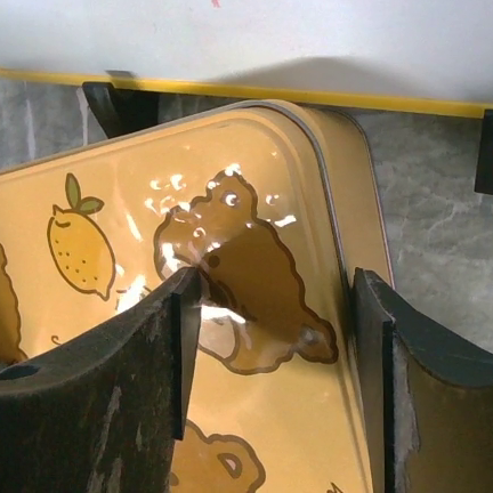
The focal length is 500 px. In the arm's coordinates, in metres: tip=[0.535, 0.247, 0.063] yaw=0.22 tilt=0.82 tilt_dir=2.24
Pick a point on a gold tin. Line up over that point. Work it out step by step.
Gold tin: at (232, 193)
Going straight down, the gripper lands at: (281, 279)
Error right in the image ≈ -0.009 m
Error up in the image ≈ 0.027 m
Image right, in the arm's axes = (cos(yaw), sin(yaw)) = (cos(0.22), sin(0.22)) = (0.976, 0.218)
Image up, in the arm's axes = (-sin(yaw), cos(yaw)) = (-0.218, 0.976)
Move = error right × image right + error up × image up = -0.009 × (0.976, 0.218) + 0.027 × (-0.218, 0.976) = (-0.015, 0.024) m
Goal = tip + move = (0.535, 0.247) + (-0.015, 0.024) = (0.520, 0.271) m
Length of the move = √((-0.015)² + 0.024²) = 0.028 m
Lined up to begin with (within 0.02 m)? 0.028 ≥ 0.02, so no
